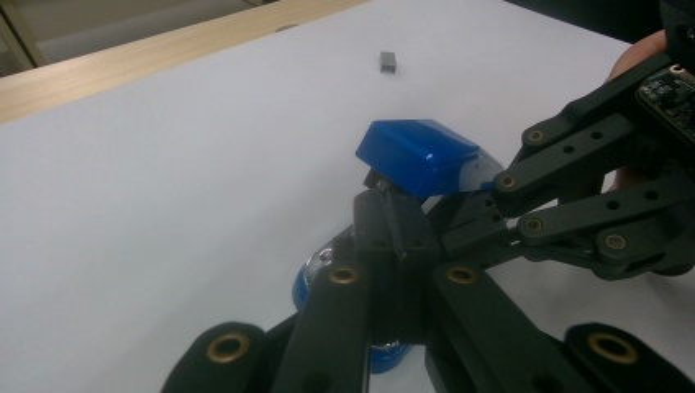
Operator: In this image, which is closer: the surface at x=187, y=148 or the surface at x=302, y=228?
A: the surface at x=302, y=228
B: the surface at x=187, y=148
Robot: A
Operator: Which of the surface at x=89, y=251 or the surface at x=33, y=38 is the shorter distance from the camera?
A: the surface at x=33, y=38
B: the surface at x=89, y=251
Robot: B
Operator: Looking at this photo, is the surface at x=561, y=164 or the surface at x=192, y=121 farther from where the picture was taken?
A: the surface at x=561, y=164
B: the surface at x=192, y=121
Robot: B
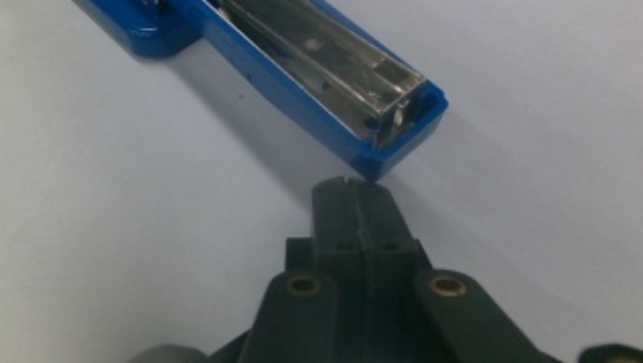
Operator: In this image, which is closer: the surface at x=122, y=130 or the surface at x=364, y=313?
A: the surface at x=364, y=313
B: the surface at x=122, y=130
Robot: A
Operator: Which of the surface at x=497, y=185 or the surface at x=25, y=345 is the shorter distance from the camera?
A: the surface at x=497, y=185
B: the surface at x=25, y=345
Robot: B
Operator: Looking at this photo, is the surface at x=80, y=359 or the surface at x=408, y=339 farther from where the picture was taken?
A: the surface at x=408, y=339
B: the surface at x=80, y=359
Robot: B
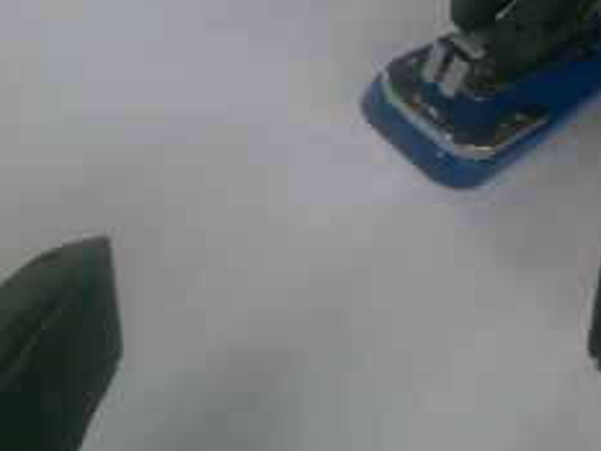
Operator: In this image, which is closer: the surface at x=34, y=318 or the surface at x=584, y=351?
A: the surface at x=34, y=318
B: the surface at x=584, y=351
Robot: A
Operator: Which of the surface at x=447, y=333 or the surface at x=236, y=34 is the shorter distance from the camera?
A: the surface at x=236, y=34
B: the surface at x=447, y=333
Robot: B
Operator: Looking at this photo, is the surface at x=545, y=282 or the surface at x=238, y=354 farther from where the picture was taken?
A: the surface at x=545, y=282
B: the surface at x=238, y=354
Robot: A
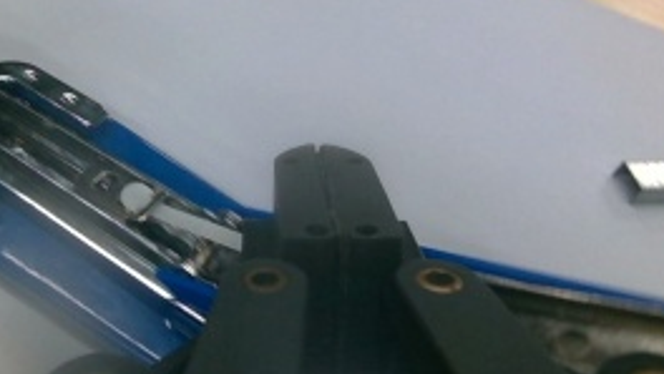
Operator: In this image, which is closer: the surface at x=587, y=219 or the surface at x=594, y=38?
A: the surface at x=594, y=38
B: the surface at x=587, y=219
Robot: B
Operator: Which of the surface at x=242, y=119 or the surface at x=318, y=8 is the shorter distance from the camera?
A: the surface at x=318, y=8
B: the surface at x=242, y=119
Robot: B
Operator: Looking at this photo, is the surface at x=38, y=204 or the surface at x=282, y=69 farther from where the picture was taken?
A: the surface at x=282, y=69
B: the surface at x=38, y=204
Robot: A
